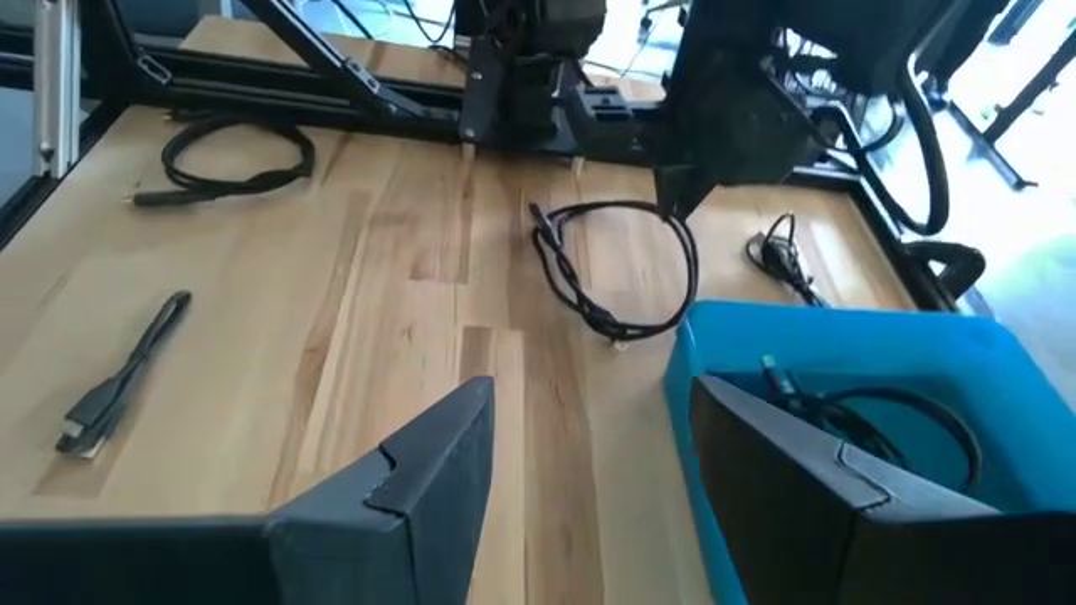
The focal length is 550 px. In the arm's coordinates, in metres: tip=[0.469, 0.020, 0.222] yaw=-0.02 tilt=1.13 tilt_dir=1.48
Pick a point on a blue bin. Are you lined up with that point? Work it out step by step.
Blue bin: pixel (875, 363)
Where the gripper would land if lowered vertically: below the picture
Offset right in the picture ≈ 0.278 m
Offset up in the picture ≈ 0.199 m
Picture right, in the arm's axes = (cos(yaw), sin(yaw)) = (cos(-0.02), sin(-0.02)) = (1.000, -0.020)
Picture up, in the arm's axes = (-sin(yaw), cos(yaw)) = (0.020, 1.000)
Move = offset right * picture right + offset up * picture up = 0.278 * (1.000, -0.020) + 0.199 * (0.020, 1.000) = (0.282, 0.193) m
New position = tip + move = (0.469, 0.020) + (0.282, 0.193) = (0.751, 0.213) m
Distance to move = sqrt(0.282^2 + 0.193^2) = 0.342 m
Lined up (within 0.02 m)? 0.342 >= 0.02, so no
